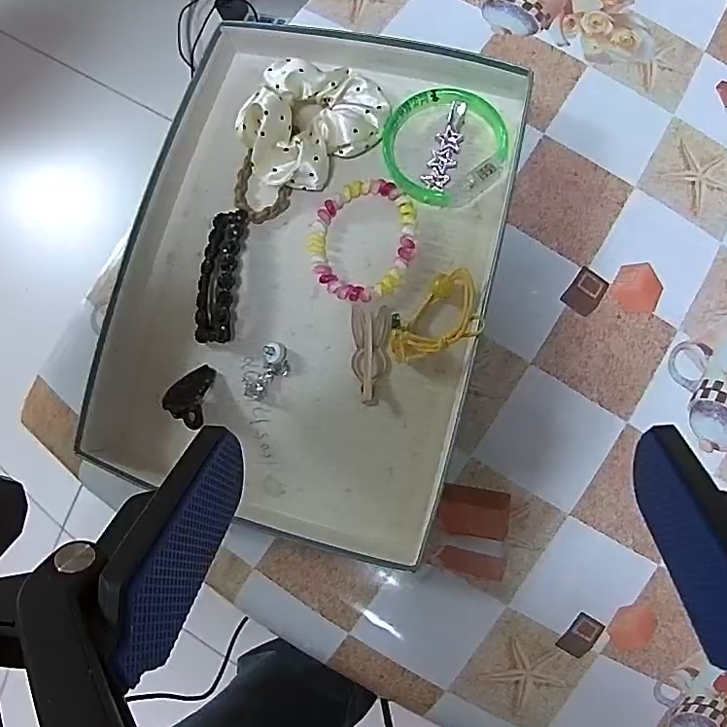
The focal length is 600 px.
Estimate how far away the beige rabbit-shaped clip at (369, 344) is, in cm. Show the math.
True size: about 5.2 cm
Opposite edges: (369, 404), (370, 313)
Apparent size = sqrt((370 - 369)^2 + (404 - 313)^2) = 91 px
Distance = focal length * true size / apparent size = 600 * 5.2 / 91 = 34.3 cm
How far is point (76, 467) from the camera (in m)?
0.33
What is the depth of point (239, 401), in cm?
33.3
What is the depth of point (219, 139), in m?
0.37
